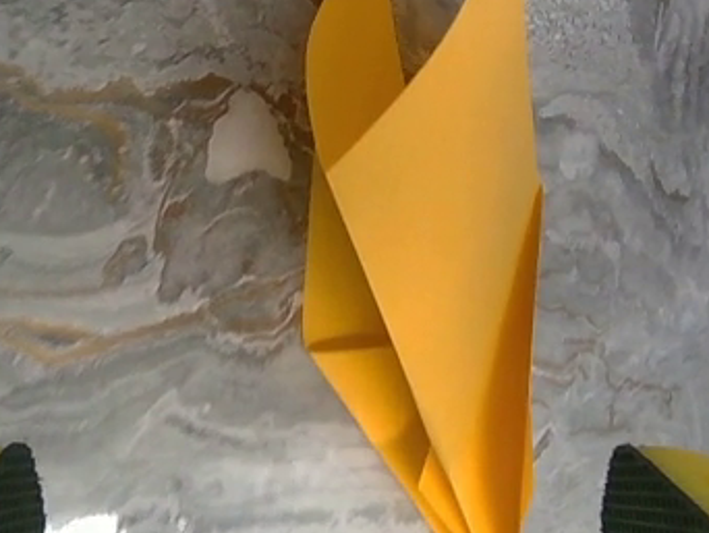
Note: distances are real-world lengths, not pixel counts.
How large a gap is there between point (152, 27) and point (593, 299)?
0.610 ft

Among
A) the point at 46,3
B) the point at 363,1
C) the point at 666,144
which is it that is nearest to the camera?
the point at 46,3

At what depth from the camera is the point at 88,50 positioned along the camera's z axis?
0.128 metres

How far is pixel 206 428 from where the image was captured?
0.522 feet

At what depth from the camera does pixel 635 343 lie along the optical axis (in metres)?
0.302

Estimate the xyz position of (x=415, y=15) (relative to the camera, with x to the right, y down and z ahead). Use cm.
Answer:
(1.4, -5.9, 18.8)

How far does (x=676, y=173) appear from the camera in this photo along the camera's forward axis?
31.4 centimetres

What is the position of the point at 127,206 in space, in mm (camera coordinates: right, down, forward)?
(-39, -10, 138)

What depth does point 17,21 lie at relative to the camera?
0.119 metres

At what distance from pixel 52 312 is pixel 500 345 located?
0.109 metres

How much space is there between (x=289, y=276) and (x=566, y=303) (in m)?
0.121

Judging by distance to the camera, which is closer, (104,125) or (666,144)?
(104,125)

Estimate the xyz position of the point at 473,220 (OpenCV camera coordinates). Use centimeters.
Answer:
(2.4, -0.9, 16.7)

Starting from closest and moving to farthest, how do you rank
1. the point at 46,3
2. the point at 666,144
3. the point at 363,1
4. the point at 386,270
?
1. the point at 46,3
2. the point at 386,270
3. the point at 363,1
4. the point at 666,144

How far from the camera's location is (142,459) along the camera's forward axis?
0.149m

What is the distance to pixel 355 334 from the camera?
0.610ft

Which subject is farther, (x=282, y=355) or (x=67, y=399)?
(x=282, y=355)

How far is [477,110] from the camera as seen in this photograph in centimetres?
15.8

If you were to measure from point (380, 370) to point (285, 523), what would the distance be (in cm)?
3.9

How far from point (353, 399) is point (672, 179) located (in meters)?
0.184

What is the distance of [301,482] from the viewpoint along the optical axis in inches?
7.15

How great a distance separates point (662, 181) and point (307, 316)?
0.184 meters

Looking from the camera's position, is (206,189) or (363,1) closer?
(206,189)
